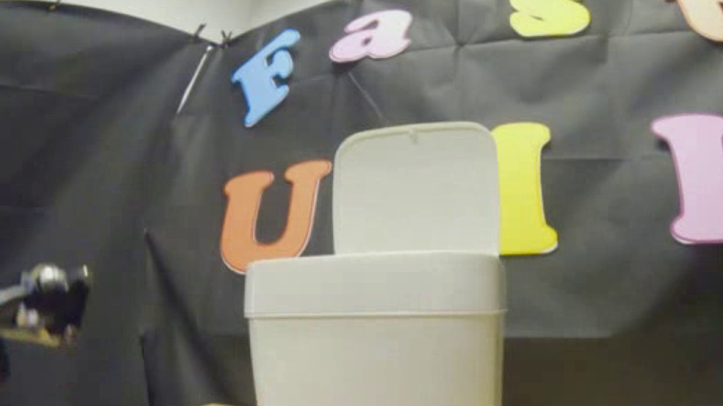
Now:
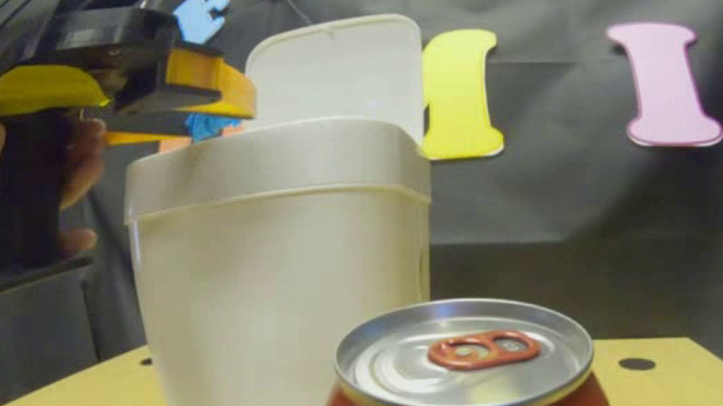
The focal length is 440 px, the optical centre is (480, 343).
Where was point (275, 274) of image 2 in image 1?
[384, 381]
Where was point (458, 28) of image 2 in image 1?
[514, 120]
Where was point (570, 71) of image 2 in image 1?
[618, 167]
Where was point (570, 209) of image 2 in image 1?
[617, 304]
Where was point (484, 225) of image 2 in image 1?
[538, 318]
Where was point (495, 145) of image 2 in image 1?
[550, 243]
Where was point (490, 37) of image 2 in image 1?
[544, 132]
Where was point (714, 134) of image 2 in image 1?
out of view
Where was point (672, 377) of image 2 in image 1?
out of view
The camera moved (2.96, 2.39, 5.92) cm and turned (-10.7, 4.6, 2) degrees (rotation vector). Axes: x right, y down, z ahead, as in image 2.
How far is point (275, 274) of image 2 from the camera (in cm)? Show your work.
In image 1: (384, 381)
Lens distortion: too large to triangulate
Depth ≈ 23.9 cm
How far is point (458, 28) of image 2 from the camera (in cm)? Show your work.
In image 1: (514, 120)
Lens distortion: too large to triangulate
Depth ≈ 61.6 cm
